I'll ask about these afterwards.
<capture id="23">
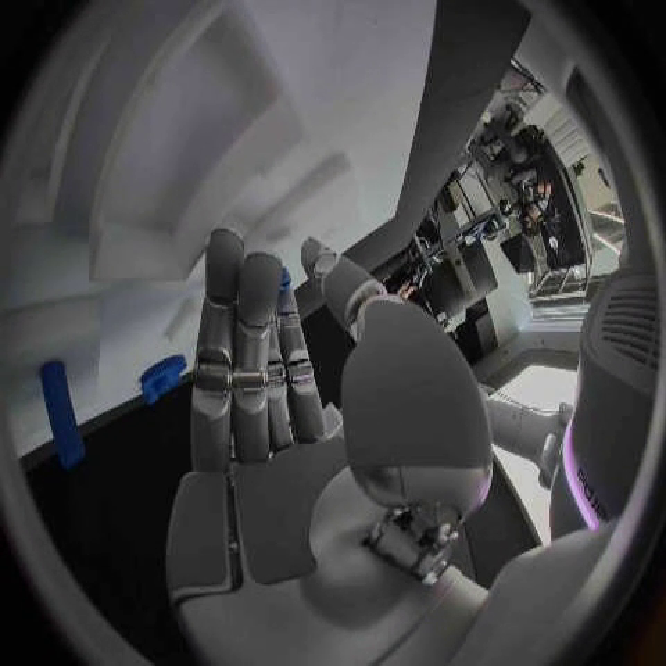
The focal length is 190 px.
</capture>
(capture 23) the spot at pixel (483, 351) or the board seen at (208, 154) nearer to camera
the board seen at (208, 154)
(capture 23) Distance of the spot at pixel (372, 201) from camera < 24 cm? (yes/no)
yes
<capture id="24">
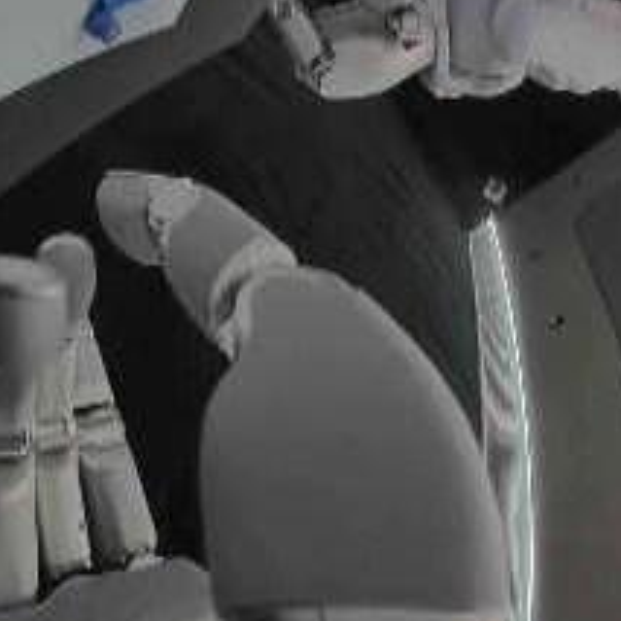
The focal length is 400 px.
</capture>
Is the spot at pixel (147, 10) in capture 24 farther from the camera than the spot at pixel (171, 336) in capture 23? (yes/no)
yes
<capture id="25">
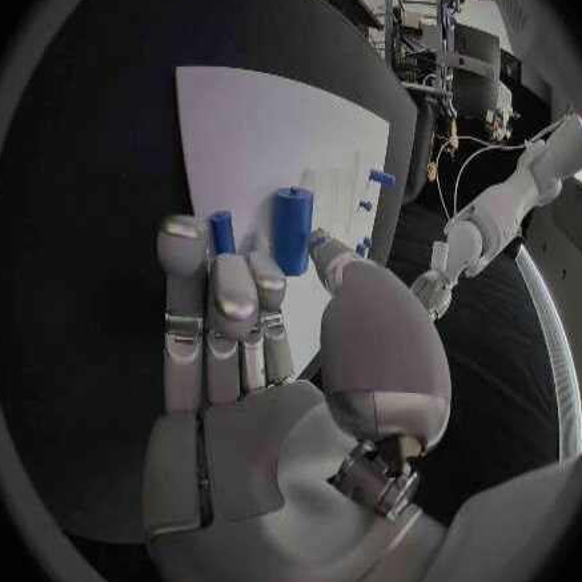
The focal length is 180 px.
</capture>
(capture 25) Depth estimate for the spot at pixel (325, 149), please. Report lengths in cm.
16.1 cm
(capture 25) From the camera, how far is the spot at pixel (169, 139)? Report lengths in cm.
7.4 cm
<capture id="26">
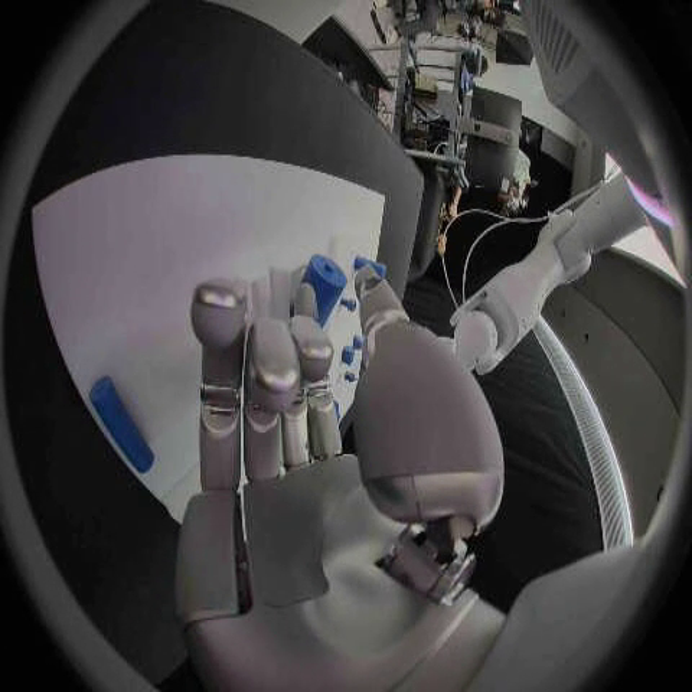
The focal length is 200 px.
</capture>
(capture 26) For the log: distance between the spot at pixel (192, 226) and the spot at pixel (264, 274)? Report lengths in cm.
6.0 cm
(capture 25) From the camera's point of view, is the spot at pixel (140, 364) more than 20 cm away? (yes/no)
no
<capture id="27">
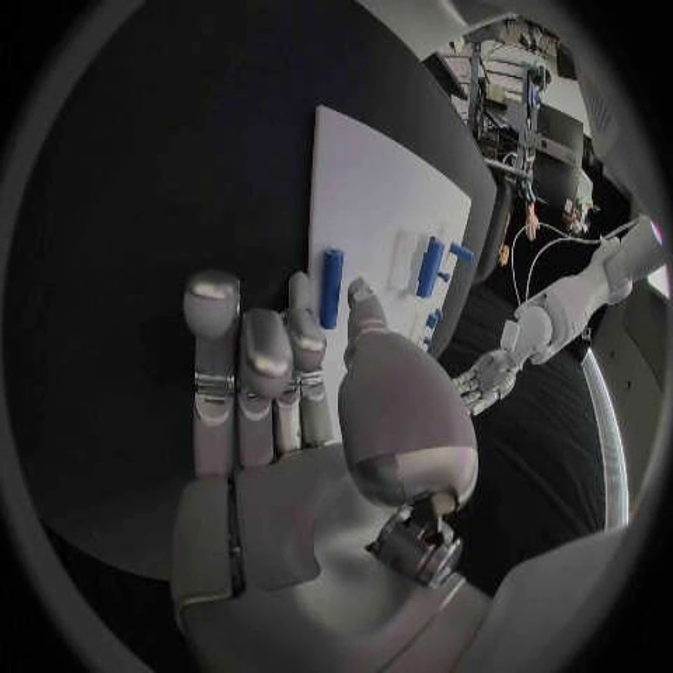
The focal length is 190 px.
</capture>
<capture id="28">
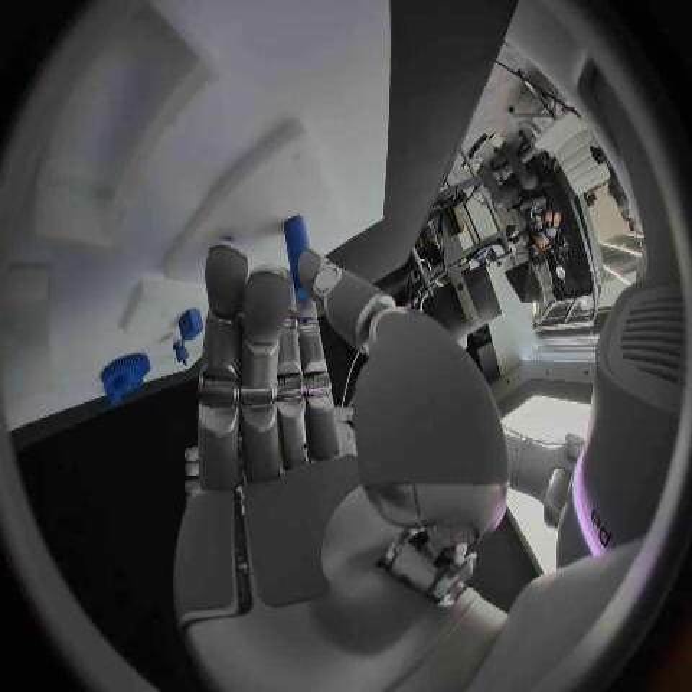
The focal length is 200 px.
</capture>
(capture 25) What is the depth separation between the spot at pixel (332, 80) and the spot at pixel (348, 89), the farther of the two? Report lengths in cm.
2.1 cm
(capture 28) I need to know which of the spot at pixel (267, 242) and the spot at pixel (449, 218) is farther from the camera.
the spot at pixel (449, 218)
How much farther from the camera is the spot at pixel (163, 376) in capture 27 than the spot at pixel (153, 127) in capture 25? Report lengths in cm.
3.4 cm
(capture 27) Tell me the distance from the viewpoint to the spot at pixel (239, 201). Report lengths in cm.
8.7 cm
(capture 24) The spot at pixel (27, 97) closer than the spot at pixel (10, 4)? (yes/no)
no
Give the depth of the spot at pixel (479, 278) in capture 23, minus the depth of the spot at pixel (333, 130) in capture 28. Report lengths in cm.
89.8 cm
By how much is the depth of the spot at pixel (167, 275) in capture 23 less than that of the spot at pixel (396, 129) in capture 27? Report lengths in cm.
4.4 cm
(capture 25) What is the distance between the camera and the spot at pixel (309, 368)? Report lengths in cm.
40.4 cm
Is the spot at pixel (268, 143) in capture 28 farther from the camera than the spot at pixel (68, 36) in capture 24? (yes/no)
no
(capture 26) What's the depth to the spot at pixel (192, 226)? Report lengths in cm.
7.8 cm
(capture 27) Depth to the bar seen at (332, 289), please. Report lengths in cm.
13.2 cm
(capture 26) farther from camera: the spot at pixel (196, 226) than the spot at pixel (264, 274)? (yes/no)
no
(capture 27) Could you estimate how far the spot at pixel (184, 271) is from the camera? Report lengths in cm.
8.4 cm
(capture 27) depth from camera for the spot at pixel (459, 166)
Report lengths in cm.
20.8 cm
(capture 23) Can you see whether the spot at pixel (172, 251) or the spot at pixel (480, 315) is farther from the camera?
the spot at pixel (480, 315)
